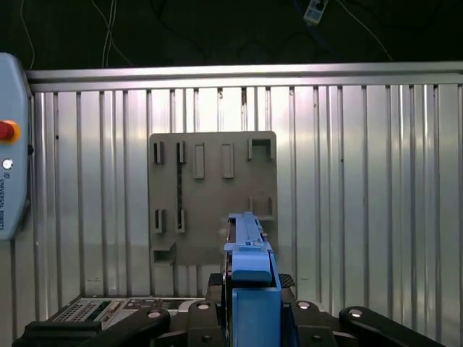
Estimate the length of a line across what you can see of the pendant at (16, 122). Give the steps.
Real span ~ 27.2 cm
Endpoints: (16, 59), (16, 231)
Span in pixels = 231 - 59 = 172 px
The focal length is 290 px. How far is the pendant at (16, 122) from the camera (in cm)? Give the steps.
Depth = focal length * real span / span in pixels = 290 * 27.2 / 172 = 45.9 cm
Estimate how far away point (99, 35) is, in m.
1.34
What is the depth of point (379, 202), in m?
0.48
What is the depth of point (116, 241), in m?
0.48
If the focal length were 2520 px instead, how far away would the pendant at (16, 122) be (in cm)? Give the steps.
Depth = focal length * real span / span in pixels = 2520 * 27.2 / 172 = 398.5 cm
